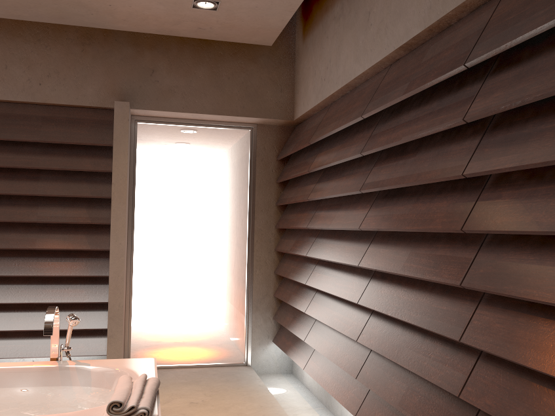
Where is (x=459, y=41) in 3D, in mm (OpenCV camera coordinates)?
(688, -630, 2188)

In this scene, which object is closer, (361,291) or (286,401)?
(361,291)

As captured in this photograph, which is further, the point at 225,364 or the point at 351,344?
the point at 225,364

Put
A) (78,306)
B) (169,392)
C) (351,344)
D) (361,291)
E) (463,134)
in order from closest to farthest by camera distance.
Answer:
(463,134) → (361,291) → (351,344) → (169,392) → (78,306)

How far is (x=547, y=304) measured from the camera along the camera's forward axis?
155 centimetres

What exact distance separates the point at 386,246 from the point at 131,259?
2.52 meters

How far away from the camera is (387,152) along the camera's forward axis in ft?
9.43

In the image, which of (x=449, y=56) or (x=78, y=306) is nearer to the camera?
(x=449, y=56)

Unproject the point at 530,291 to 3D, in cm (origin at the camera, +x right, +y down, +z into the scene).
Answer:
(71, 24, 162)

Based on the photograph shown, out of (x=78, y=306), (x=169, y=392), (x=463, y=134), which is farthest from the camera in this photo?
(x=78, y=306)

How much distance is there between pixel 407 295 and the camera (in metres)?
2.48

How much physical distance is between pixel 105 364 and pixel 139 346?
2016mm

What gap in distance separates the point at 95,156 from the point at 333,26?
1.94 meters

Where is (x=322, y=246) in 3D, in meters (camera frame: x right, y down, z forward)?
(0.28, 0.24, 3.67)

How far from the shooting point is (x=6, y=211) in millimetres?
4122

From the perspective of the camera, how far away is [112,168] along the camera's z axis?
4.26 m

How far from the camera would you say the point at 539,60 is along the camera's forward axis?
1711 millimetres

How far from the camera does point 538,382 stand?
1662mm

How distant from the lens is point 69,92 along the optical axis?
14.0 ft

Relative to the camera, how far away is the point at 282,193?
482 cm

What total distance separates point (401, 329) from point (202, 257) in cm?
246

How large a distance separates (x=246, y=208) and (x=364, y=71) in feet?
6.51

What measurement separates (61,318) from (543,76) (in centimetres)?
362
